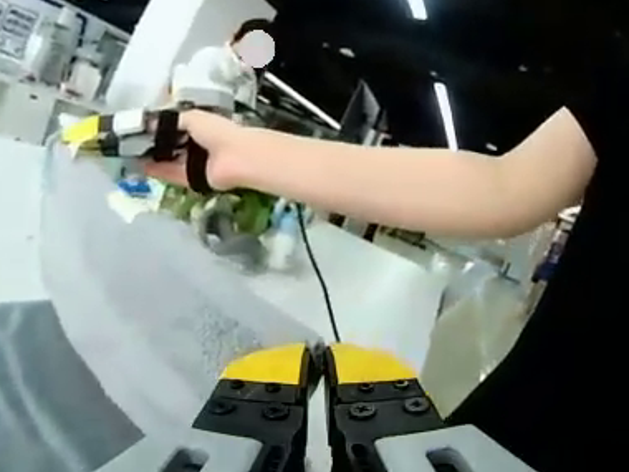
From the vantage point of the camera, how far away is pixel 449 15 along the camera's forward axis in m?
2.588

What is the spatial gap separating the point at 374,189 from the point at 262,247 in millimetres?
593

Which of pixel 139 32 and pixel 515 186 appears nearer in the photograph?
pixel 515 186

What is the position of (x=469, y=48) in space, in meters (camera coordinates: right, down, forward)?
(1.597, -1.879, 2.973)

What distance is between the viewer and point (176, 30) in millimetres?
2862

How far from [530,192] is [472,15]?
3143 millimetres

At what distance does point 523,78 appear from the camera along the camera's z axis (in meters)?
3.004

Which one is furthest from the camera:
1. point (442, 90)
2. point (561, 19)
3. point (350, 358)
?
point (442, 90)

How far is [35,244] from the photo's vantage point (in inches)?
16.85

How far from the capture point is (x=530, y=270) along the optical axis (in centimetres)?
537.7

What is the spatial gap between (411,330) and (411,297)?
322 millimetres

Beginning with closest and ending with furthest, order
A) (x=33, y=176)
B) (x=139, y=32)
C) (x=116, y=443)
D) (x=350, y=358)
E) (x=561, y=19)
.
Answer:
(x=350, y=358), (x=116, y=443), (x=33, y=176), (x=561, y=19), (x=139, y=32)

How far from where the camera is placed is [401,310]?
95.4cm

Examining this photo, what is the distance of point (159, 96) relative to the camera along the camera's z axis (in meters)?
2.902

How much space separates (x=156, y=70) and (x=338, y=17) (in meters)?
2.069

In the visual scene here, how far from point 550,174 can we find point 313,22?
4164 millimetres

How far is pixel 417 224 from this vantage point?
30.2 centimetres

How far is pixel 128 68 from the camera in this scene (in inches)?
124.04

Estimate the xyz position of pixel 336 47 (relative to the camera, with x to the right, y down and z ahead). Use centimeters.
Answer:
(27.0, -238.7, 400.2)

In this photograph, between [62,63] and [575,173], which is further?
[62,63]

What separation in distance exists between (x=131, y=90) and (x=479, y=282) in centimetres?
356.2

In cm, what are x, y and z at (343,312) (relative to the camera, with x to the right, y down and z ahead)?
(6.4, 17.4, 78.6)
